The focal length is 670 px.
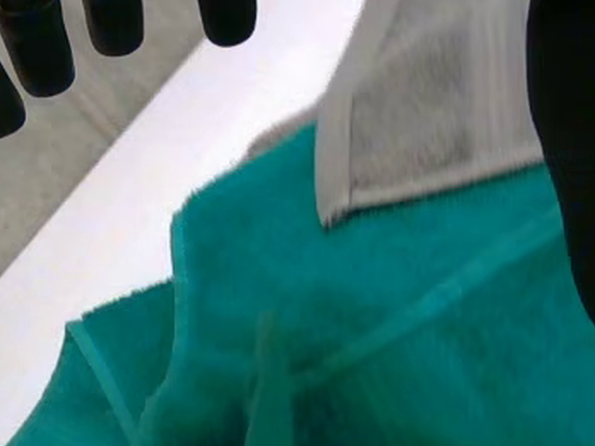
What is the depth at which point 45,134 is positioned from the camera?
57.9cm

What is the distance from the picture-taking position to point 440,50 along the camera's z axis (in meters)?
0.329

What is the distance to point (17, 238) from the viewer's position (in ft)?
1.857

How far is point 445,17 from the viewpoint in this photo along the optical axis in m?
0.344

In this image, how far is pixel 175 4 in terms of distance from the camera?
66.1 cm
